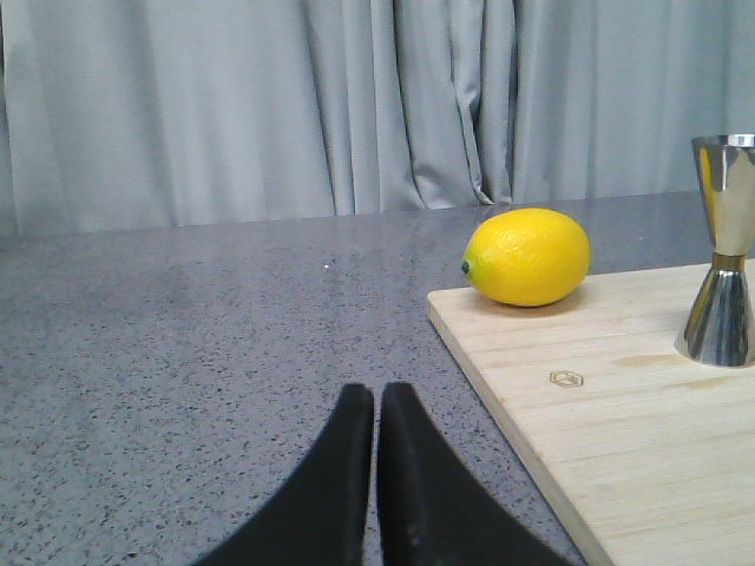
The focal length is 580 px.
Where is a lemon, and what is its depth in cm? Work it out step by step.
Location: (527, 254)
Edges: (463, 257), (589, 257)
Size in pixels = 589 - 463 = 126 px
Actual size ~ 8.0 cm
Depth = focal length * actual size / size in pixels = 580 * 8.0 / 126 = 36.8 cm
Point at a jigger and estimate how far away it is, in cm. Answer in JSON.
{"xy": [716, 336], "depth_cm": 30.9}
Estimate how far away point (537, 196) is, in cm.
77.2
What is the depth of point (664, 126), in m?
0.77
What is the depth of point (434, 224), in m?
0.68
